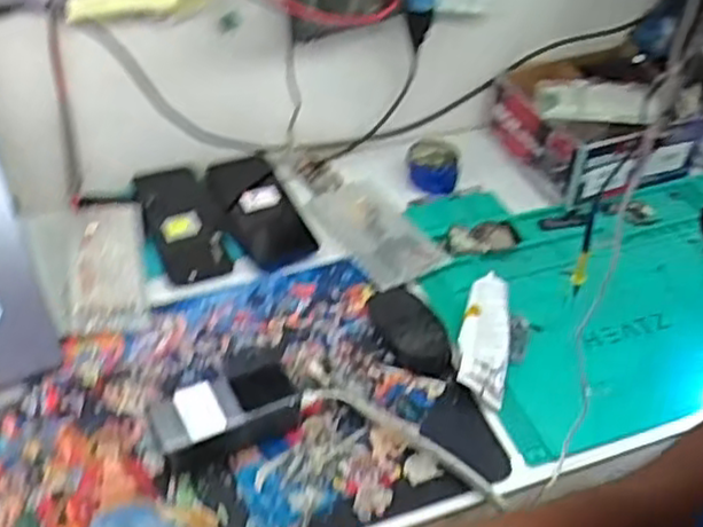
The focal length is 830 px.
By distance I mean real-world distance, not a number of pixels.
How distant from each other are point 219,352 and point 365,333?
0.485 feet

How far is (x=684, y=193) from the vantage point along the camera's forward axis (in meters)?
1.120

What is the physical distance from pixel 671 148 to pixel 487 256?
302 millimetres

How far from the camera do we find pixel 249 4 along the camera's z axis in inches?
29.96

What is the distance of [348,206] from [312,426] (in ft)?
1.034

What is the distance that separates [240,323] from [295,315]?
0.058 metres

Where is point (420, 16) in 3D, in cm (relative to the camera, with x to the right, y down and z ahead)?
(7.5, -27.0, 90.9)

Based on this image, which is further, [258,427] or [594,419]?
[594,419]

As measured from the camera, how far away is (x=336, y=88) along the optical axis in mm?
963

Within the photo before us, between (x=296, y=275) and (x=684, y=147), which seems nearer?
(x=296, y=275)

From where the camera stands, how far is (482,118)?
1128mm

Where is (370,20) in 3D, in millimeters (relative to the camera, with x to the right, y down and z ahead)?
(21, -258, 879)

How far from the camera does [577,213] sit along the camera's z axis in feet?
3.375

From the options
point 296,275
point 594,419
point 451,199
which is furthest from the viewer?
point 451,199

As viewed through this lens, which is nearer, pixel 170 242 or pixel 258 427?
pixel 258 427

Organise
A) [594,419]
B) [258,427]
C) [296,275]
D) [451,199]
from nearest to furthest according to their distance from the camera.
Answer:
1. [258,427]
2. [594,419]
3. [296,275]
4. [451,199]

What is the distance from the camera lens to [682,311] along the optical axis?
0.941 metres

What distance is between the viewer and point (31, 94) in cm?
81.0

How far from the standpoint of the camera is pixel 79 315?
2.645ft

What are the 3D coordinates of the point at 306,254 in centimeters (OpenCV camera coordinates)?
(-4.9, -0.9, 90.8)

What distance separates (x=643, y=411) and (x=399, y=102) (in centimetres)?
46.1

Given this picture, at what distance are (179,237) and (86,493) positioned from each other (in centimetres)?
29.7

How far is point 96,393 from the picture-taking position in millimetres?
776
